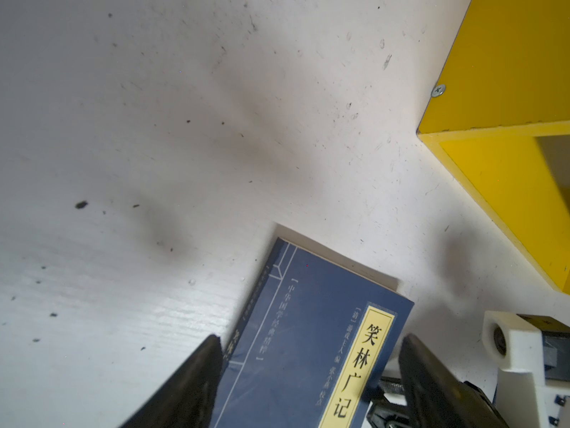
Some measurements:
Compute the lateral displacement of the yellow label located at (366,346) from the center of the fingertips. Answer in a sentence. -> I need to move sideways to line up with the yellow label, and the move is 4.6 centimeters right.
find the forward offset of the navy book from the fingertips along the approach axis
Answer in a sentence. -> Looking down the gripper's axis, the fingertips are behind the navy book by 5.2 centimeters.
Tell me the sideways distance I'd have to cover to line up with the navy book. Answer in a sentence. -> The lateral shift required before the jaws line up with the navy book is 1.0 centimeters right.
How far in front of the end effector tip, along its axis, is the yellow label? Answer in a sentence. -> Measured along the approach axis, the fingertips are short of the yellow label by 6.0 centimeters.
